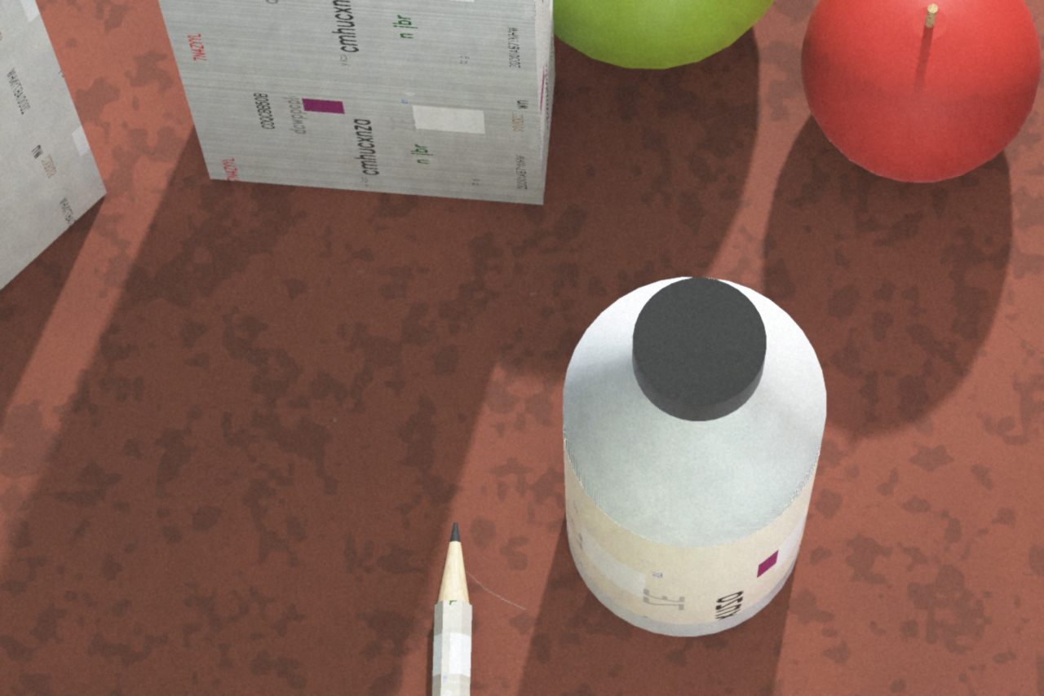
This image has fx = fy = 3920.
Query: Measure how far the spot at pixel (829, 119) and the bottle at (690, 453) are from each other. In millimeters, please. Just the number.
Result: 160
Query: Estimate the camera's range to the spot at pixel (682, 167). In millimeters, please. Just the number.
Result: 1060
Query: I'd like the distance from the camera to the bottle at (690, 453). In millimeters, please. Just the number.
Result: 895
